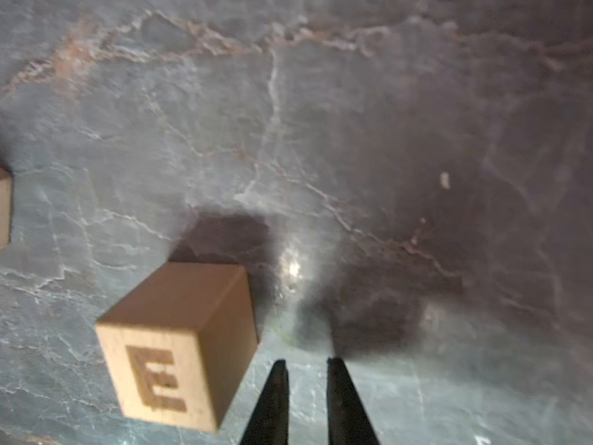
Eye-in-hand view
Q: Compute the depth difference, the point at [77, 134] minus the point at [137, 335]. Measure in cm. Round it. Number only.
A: 2
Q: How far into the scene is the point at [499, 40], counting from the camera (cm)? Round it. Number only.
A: 6
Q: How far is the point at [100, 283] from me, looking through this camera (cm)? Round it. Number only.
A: 12
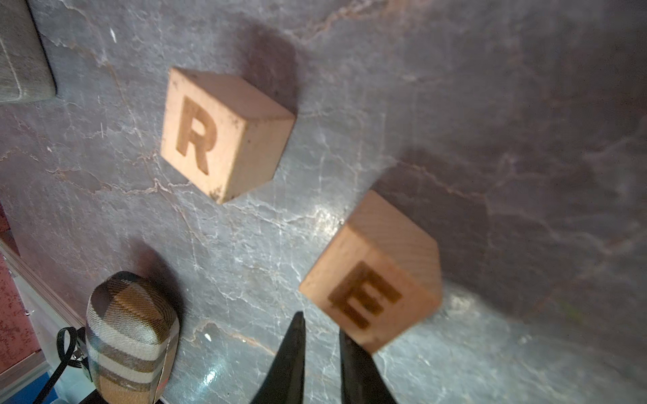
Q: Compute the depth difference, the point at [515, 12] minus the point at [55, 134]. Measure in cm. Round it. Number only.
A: -11
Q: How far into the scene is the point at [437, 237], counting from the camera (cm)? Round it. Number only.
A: 8
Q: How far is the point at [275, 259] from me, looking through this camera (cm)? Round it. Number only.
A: 11
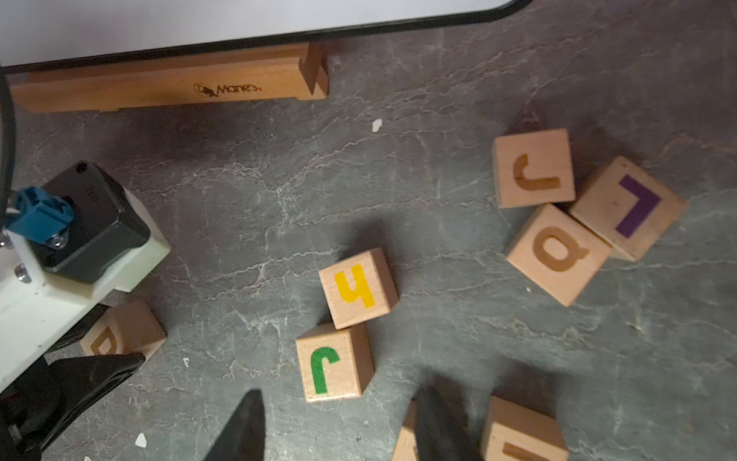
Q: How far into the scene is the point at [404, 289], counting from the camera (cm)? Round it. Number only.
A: 22
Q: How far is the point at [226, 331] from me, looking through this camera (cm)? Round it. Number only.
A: 25
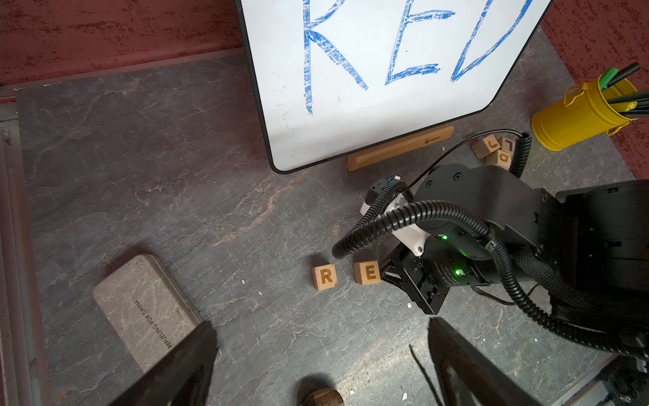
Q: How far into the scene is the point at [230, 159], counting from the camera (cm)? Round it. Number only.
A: 37
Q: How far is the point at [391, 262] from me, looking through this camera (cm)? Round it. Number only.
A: 30
